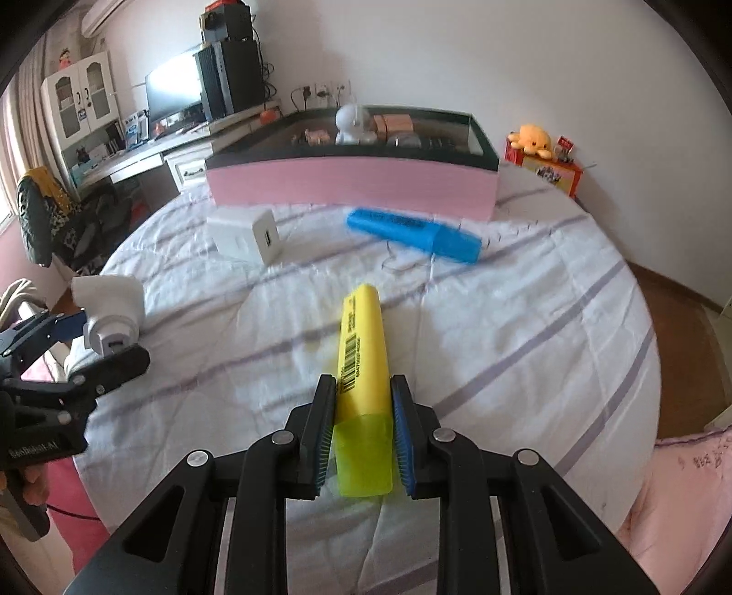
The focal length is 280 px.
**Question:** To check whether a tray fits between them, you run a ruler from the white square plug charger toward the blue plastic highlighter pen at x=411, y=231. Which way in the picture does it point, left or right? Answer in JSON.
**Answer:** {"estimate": "right"}

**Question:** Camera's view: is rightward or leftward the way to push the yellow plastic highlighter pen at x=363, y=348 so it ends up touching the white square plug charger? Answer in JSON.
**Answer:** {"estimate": "leftward"}

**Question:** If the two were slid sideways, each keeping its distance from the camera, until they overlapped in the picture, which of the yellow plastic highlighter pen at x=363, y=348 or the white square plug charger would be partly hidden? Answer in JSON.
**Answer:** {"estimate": "the white square plug charger"}

